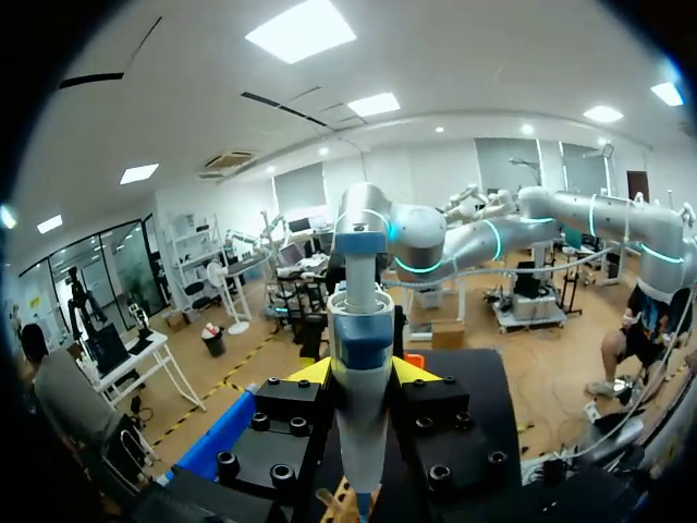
The straight-line distance between the grey-and-blue plastic pipette near <362, 328> and the spot at <272, 316> is 3.21 m.
Along the camera's viewing axis, the spot at <244, 104> is 1.68 m out.
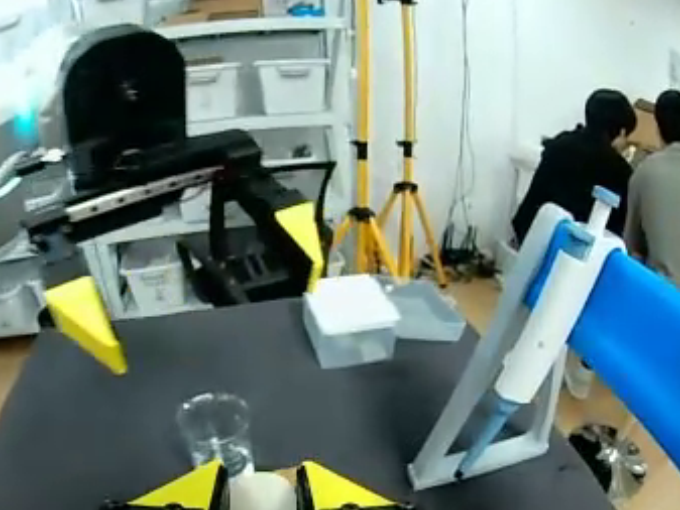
The straight-line distance between the spot at <372, 190> and the spot at <545, 162> is 1.12 m.
Along the camera's viewing axis, the spot at <372, 190> is 2.41 m out.
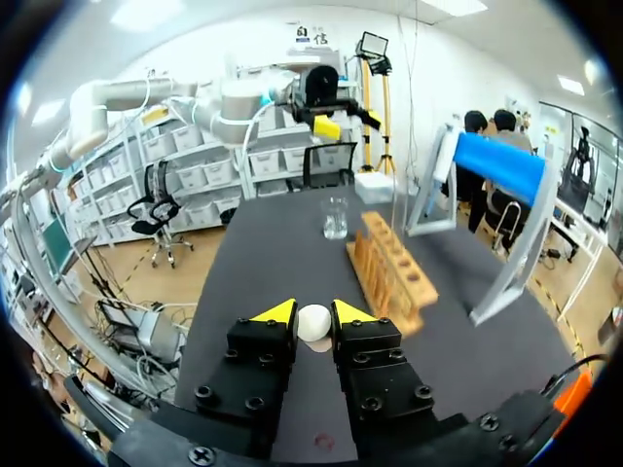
The straight-line distance between the spot at <179, 292> and the spot at <157, 341> is 0.73 m.
Along the camera's viewing axis, the spot at <207, 86> is 1.38 m out.
